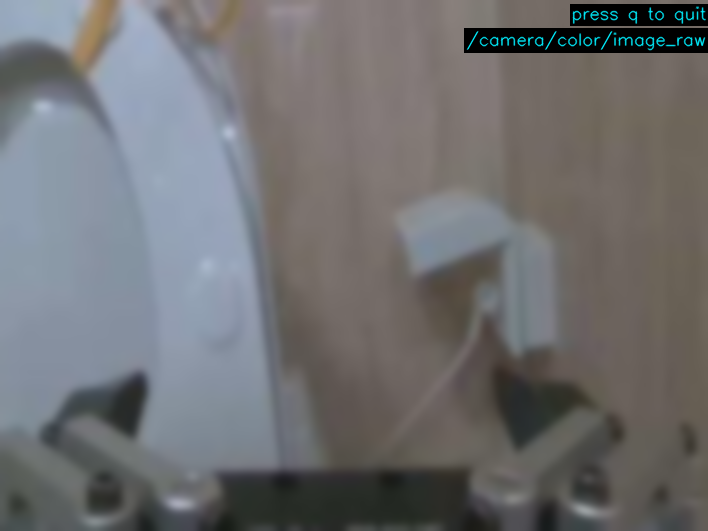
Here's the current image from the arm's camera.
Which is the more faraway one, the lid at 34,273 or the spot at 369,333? the spot at 369,333
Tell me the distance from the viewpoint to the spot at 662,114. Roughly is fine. about 54 centimetres
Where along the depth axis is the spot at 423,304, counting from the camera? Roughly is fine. about 92 centimetres
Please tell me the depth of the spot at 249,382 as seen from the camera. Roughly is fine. about 53 centimetres
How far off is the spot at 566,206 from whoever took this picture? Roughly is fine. about 72 centimetres
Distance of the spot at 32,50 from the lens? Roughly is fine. about 55 centimetres
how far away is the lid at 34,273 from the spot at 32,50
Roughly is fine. about 14 centimetres
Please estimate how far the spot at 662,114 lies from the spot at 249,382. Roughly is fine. about 33 centimetres
